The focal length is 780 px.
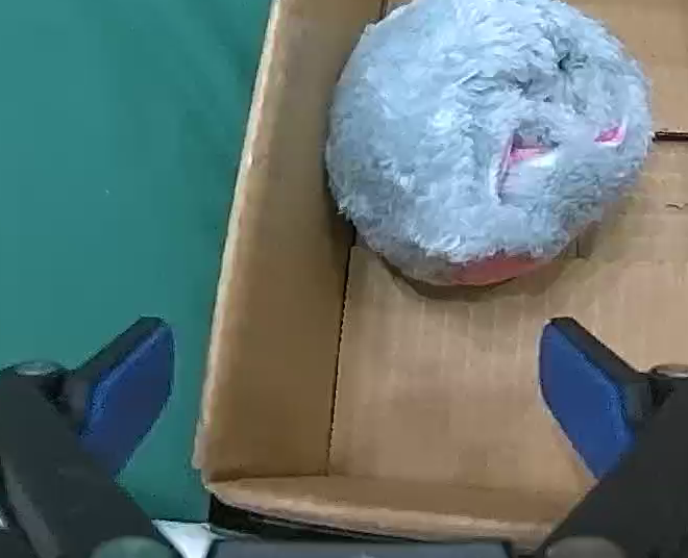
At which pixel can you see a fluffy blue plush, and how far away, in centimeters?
(489, 130), 17.1 centimeters

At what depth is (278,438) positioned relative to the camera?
0.608ft

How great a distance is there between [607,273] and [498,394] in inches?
1.91

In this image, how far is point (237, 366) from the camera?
15.5 cm

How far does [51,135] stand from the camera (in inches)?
11.81

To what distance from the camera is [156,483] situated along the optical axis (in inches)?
9.89

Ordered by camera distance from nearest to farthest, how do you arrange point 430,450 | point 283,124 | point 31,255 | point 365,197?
1. point 283,124
2. point 365,197
3. point 430,450
4. point 31,255

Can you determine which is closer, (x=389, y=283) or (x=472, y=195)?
(x=472, y=195)

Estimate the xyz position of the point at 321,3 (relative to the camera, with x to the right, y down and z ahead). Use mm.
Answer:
(-6, -69, 187)

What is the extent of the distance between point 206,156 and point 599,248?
0.471 feet

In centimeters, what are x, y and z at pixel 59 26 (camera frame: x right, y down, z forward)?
(-12.8, -10.9, 31.5)

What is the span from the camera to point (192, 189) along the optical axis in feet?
0.914

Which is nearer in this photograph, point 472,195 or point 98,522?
point 98,522

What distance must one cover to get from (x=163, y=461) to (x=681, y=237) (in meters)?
0.183

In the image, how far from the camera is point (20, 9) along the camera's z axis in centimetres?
32.4

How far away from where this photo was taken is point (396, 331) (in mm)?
233

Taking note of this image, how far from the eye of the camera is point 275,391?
7.07 inches

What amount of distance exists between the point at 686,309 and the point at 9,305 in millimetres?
241
